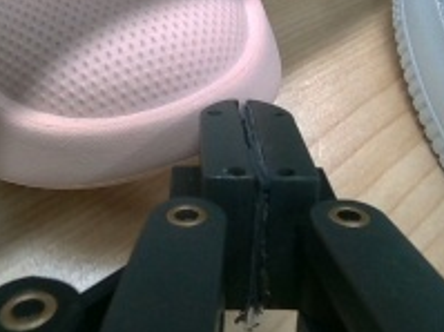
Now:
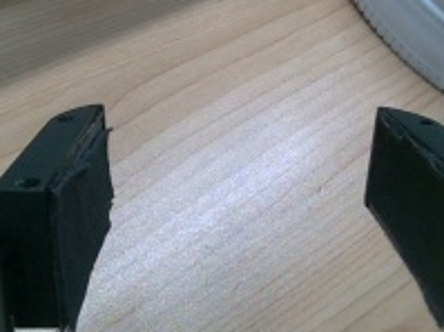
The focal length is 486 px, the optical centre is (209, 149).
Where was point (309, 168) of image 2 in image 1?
out of view
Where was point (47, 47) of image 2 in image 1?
out of view
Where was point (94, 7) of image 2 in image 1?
out of view
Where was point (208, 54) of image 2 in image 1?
out of view
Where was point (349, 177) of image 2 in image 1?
out of view
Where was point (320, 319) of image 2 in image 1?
out of view
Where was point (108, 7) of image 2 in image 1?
out of view
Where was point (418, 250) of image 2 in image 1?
on the gripper
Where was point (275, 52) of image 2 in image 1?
out of view
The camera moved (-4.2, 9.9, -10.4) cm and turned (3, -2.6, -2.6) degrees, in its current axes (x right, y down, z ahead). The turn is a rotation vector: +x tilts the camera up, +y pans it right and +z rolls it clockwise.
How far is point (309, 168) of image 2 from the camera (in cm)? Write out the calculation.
In image 1: out of view, so can't triangulate
Estimated depth ≈ 18.7 cm
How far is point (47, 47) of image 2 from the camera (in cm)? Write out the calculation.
In image 1: out of view, so can't triangulate
Estimated depth ≈ 19.8 cm
